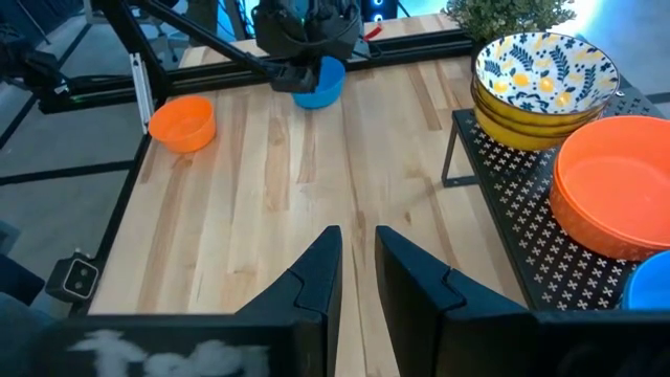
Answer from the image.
### How far is the cream patterned mini bowl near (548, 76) from the end effector fingertips? Use mm. A rough figure will do.
352 mm.

